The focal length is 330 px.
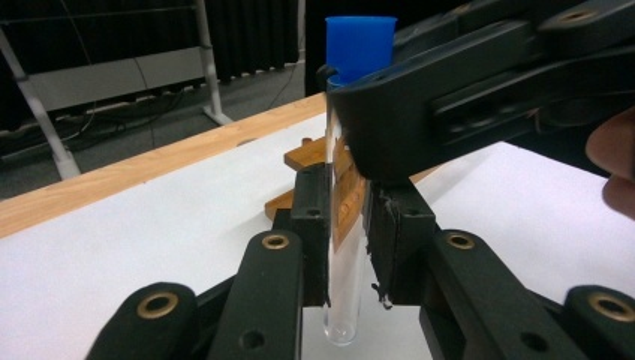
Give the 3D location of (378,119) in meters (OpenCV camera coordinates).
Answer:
(0.013, -0.013, 0.069)

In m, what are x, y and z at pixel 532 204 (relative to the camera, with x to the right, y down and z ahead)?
(0.229, 0.025, 0.344)

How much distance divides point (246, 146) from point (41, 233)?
225 mm

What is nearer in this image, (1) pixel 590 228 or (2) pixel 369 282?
(2) pixel 369 282

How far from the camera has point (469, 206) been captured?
1.113 feet

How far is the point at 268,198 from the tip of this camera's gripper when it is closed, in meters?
0.235

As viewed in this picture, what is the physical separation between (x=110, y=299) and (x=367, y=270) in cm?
19.9

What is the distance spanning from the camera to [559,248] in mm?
295

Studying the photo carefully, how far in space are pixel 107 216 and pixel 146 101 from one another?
199.8 cm

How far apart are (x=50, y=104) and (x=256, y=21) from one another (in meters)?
1.401

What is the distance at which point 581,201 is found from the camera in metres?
0.351

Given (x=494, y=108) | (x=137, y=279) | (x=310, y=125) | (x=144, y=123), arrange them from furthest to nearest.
(x=144, y=123) > (x=310, y=125) > (x=137, y=279) > (x=494, y=108)

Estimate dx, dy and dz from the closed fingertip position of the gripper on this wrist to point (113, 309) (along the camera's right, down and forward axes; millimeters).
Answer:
(-158, 86, 121)

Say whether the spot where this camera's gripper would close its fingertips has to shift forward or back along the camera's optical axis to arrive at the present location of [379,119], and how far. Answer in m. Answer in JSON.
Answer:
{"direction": "back", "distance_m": 0.044}

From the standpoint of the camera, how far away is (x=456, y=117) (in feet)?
0.223

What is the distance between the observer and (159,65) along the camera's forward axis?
156.8cm

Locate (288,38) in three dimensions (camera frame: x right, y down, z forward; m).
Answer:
(-0.231, -1.120, 2.551)

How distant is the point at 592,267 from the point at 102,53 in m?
2.033

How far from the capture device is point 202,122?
1842mm

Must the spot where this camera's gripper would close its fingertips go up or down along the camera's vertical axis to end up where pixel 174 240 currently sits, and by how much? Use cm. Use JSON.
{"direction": "down", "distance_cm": 4.6}

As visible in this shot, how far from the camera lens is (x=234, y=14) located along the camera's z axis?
213.9cm

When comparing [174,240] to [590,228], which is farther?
[590,228]

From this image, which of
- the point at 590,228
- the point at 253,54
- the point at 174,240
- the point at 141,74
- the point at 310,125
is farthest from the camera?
the point at 253,54

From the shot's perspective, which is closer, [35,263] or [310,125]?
[35,263]

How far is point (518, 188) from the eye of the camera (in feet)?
1.205

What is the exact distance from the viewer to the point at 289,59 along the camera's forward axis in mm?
2657

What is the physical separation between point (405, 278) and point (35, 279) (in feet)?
1.006
